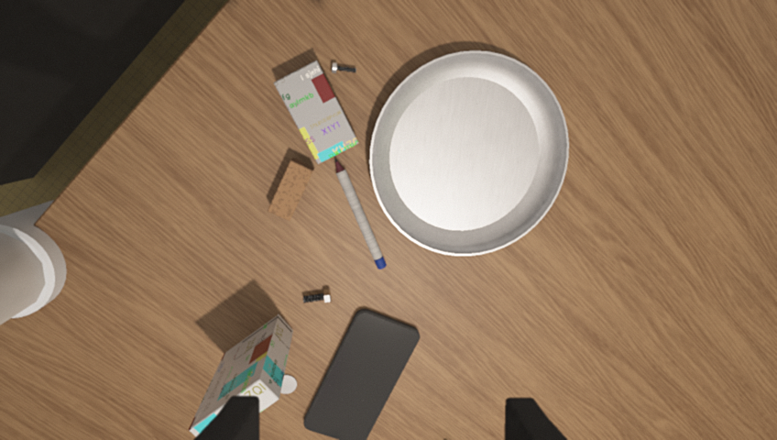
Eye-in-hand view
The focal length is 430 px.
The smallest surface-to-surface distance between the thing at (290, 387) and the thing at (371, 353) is 2.2 cm.
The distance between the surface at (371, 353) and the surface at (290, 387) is 9.6 cm.
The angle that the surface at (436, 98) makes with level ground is 0 degrees.
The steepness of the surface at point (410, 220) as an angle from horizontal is 29 degrees.
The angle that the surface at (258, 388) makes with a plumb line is 88 degrees.
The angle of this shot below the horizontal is 74 degrees.
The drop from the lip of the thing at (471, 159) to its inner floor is 2.0 cm.
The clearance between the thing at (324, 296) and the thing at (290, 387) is 8.7 cm.
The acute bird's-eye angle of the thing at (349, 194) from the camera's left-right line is 68 degrees.
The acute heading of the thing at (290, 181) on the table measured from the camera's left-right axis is 63 degrees.
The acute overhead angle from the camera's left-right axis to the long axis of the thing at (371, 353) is 64 degrees.
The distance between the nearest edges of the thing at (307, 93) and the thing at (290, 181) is 0.8 cm.
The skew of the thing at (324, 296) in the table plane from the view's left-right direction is 6 degrees.
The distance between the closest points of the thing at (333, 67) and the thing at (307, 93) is 0.7 cm.
